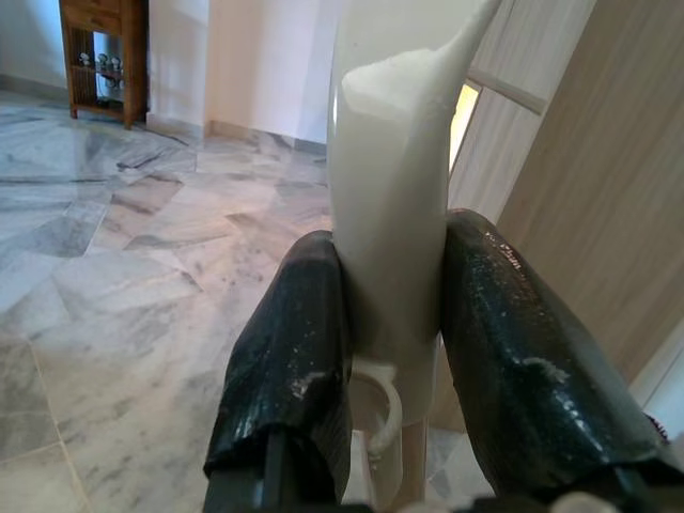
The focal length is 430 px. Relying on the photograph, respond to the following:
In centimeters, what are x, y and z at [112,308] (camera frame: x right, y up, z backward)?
(-63.6, -16.3, -120.0)

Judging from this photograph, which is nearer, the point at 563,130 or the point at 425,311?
the point at 425,311

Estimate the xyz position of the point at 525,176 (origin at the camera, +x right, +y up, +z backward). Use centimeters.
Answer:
(32.7, 12.9, -77.2)

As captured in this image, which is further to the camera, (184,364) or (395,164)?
(184,364)

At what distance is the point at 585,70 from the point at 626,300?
0.47 metres

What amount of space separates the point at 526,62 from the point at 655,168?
31.3 centimetres

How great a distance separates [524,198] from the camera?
789mm

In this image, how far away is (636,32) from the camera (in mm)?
648

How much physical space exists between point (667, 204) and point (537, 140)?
28.5cm

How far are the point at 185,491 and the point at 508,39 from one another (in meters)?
1.18

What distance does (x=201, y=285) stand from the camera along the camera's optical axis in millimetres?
1366

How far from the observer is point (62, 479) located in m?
0.81

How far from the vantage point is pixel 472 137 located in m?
1.08

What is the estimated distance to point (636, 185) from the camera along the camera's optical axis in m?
0.78

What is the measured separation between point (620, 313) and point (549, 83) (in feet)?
1.59

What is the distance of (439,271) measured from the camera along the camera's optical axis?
77 millimetres

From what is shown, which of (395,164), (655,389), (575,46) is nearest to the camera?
(395,164)

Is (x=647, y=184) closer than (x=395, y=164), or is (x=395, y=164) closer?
(x=395, y=164)

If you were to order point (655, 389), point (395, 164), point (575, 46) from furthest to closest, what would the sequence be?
point (655, 389) → point (575, 46) → point (395, 164)

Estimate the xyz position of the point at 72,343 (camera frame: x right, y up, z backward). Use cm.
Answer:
(-66.6, -23.3, -106.6)

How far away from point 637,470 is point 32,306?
4.559ft

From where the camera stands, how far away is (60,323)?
1.12 metres

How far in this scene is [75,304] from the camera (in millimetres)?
1187
